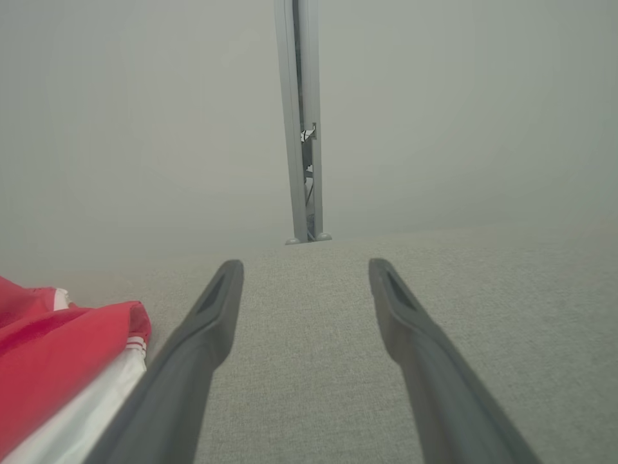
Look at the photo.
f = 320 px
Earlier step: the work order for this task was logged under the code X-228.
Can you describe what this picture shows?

Two gripper fingers reach over a grey fabric-like surface, with a red and white cloth on the left and a grey metal post standing against a plain pale background.

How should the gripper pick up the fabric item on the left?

Pinch a raised fold of the fabric between the fingers and lift it slowly.

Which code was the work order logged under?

The work order was logged under X-228.

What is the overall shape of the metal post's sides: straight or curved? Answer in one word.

Straight

Tell me how far into the scene the grey vertical post seen at <302, 128> sits, measured from the camera. (in centimeters)

68.2

